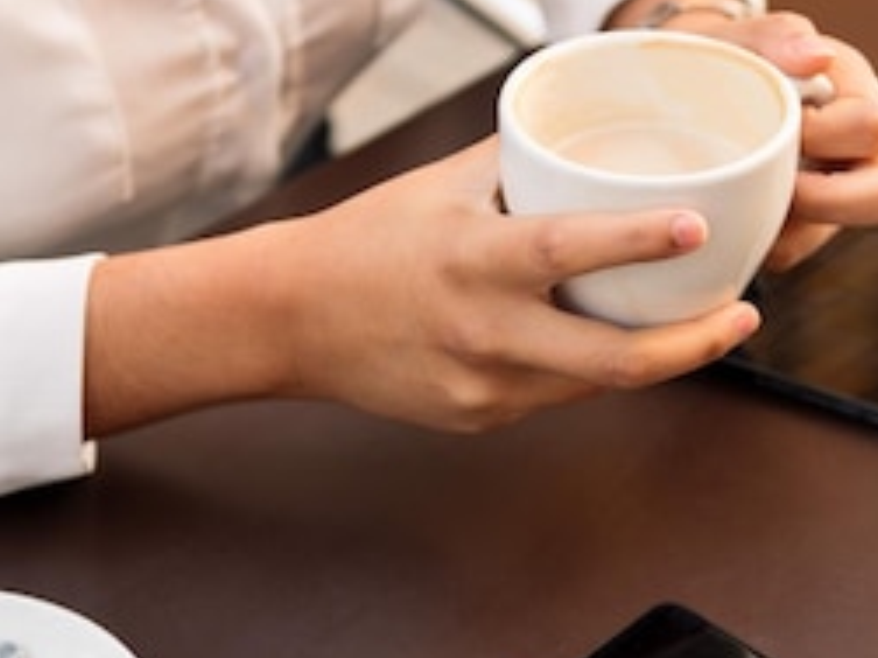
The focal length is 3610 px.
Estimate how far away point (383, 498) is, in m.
1.132
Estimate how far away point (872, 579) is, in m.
1.105
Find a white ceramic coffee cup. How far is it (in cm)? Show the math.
Location: (655, 159)
Edges: (512, 71), (774, 232)
Span in pixels = √((774 - 512)² + (232 - 71)²) = 308 px
Physical span ≈ 9.2 cm
Depth = focal length · physical span / span in pixels = 3610 · 9.2 / 308 = 107.8 cm
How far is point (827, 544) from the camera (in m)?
1.117
